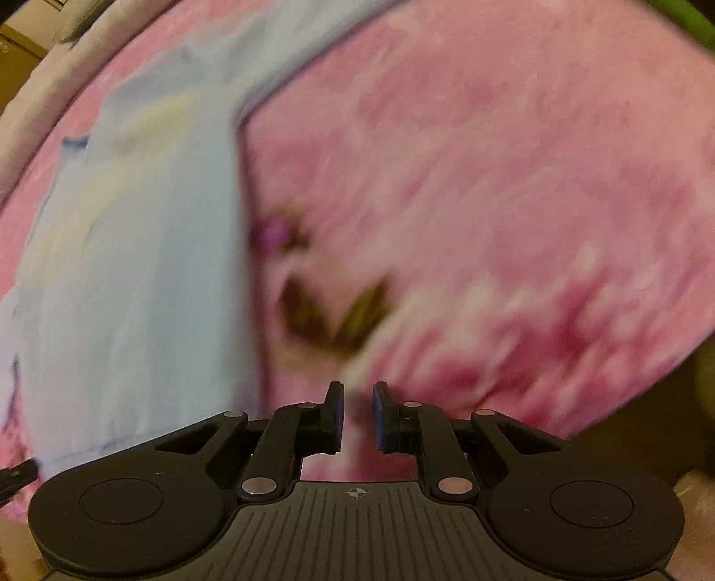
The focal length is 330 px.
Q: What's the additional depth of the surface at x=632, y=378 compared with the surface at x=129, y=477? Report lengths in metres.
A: 0.093 m
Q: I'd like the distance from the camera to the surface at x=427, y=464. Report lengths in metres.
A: 0.066 m
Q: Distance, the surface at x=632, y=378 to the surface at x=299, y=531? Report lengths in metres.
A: 0.197 m
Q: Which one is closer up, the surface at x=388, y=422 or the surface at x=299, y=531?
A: the surface at x=299, y=531
